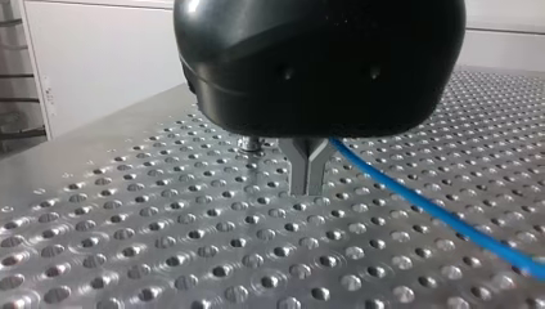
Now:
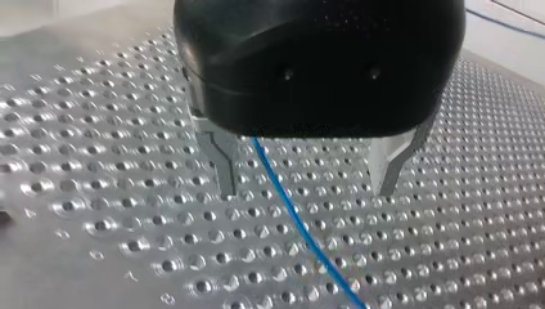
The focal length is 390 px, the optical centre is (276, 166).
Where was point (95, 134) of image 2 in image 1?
[128, 233]
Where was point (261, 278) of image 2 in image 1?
out of view
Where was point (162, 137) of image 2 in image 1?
[213, 215]
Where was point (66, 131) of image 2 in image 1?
[88, 240]
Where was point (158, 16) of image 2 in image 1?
[164, 107]
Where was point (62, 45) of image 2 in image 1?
[64, 153]
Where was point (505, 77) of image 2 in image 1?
[530, 76]
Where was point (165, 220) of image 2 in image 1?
out of view
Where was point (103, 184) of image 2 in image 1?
[156, 294]
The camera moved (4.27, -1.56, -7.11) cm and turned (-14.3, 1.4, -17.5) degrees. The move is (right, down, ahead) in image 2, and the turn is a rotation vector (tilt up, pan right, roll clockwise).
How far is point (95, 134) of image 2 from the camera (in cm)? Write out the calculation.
In image 1: (128, 233)
Lens distortion: small
Corrected for the turn = (128, 233) rotated by (14.3, -1.4, 17.5) degrees = (118, 87)
Disparity in y = 87 - 134 = -47 px
Pixels from centre = 87 - 166 = -79 px
Depth = (focal length × move down - pixels from centre × move ahead) / disparity = (390 × (-1.56) - (-79) × (-7.11)) / (-47) = (-608.4 - 561.69) / (-47) = -1170.09 / (-47) = 24.9 cm
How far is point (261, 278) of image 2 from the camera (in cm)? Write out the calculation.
In image 1: out of view, so can't triangulate
Depth by eye ≈ 20.9 cm
